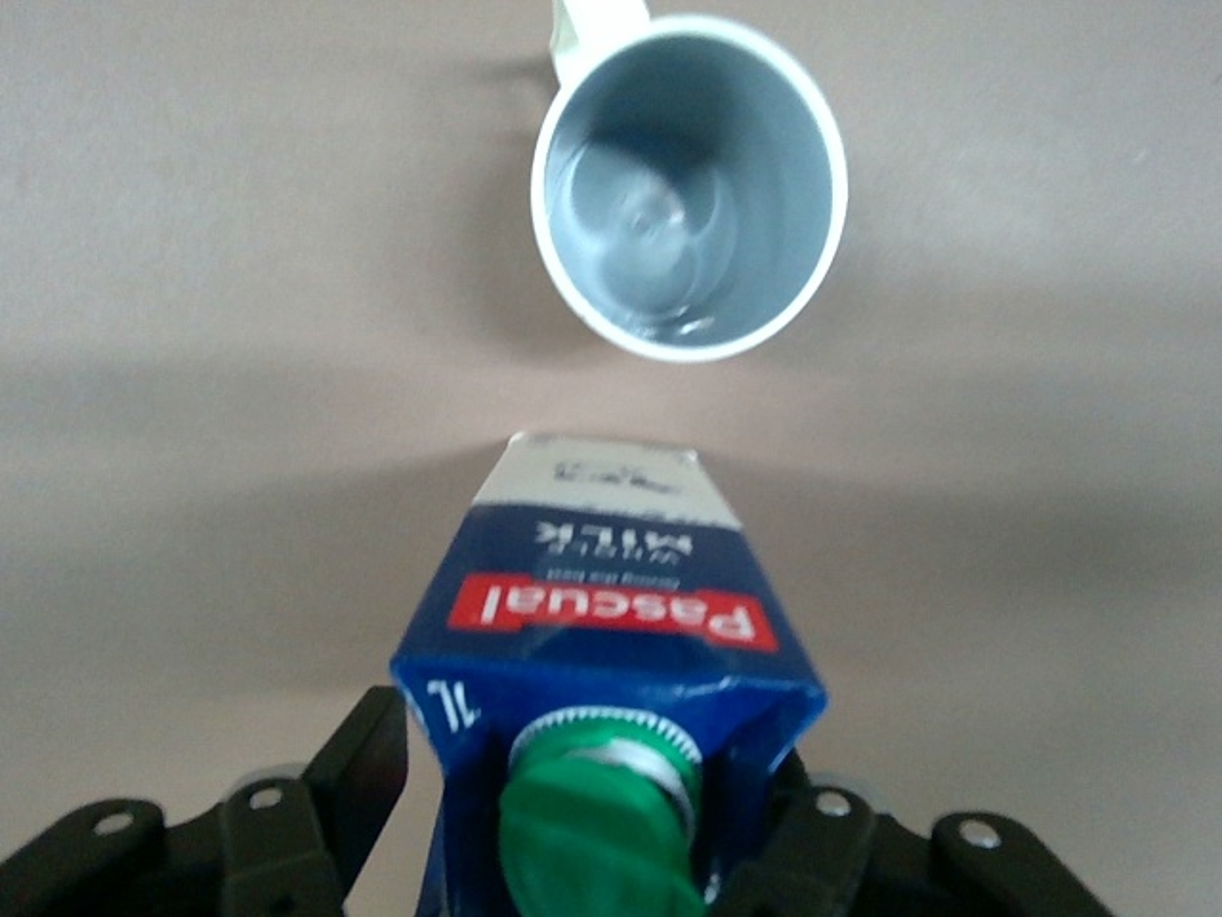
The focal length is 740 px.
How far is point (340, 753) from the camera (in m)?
0.126
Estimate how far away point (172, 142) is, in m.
0.258
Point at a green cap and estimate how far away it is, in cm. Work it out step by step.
Pixel: (600, 801)
Edges: (501, 812), (697, 812)
Span in the image = 697 - 501 = 196 px
Real span ~ 3.2 cm
Depth = focal length * real span / span in the image = 740 * 3.2 / 196 = 12.1 cm
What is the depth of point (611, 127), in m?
0.260
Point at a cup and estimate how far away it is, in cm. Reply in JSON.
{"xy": [690, 186], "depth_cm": 27.2}
